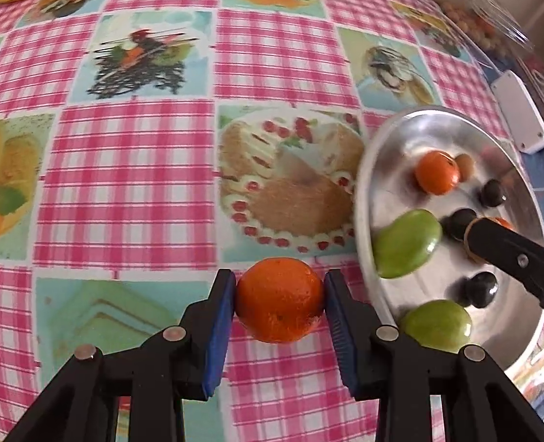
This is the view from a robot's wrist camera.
Would you say the point at column 301, row 78 lies more than 9 cm from where the camera is? Yes or no?
Answer:
yes
Of the two, the point at column 404, row 9 and the point at column 487, row 200, which one is farther back? Answer in a sentence.
Answer:
As for the point at column 404, row 9 and the point at column 487, row 200, the farther away is the point at column 404, row 9.
Given 15 cm, is the point at column 484, row 8 nearer the camera than that? Yes or no?
Answer:
no
the point at column 252, row 301 further from lens than the point at column 61, row 79
Yes or no?
Answer:
no
From the camera, how far is the point at column 468, row 124 (centimetres)? Answer in a sentence.
Answer:
The distance between the lens and the point at column 468, row 124 is 22.4 cm.
Next, the distance between the point at column 61, row 79 and the point at column 404, row 9. In centimetres, please. Answer in a sentence.
Answer:
Taking depth into account, the point at column 61, row 79 and the point at column 404, row 9 are 45.7 cm apart.
Please estimate how far the point at column 487, row 200 lies from the point at column 301, row 78. In centimetres, please. Answer in a sentence.
Answer:
Measured point to point, the point at column 487, row 200 and the point at column 301, row 78 are 20.9 cm apart.
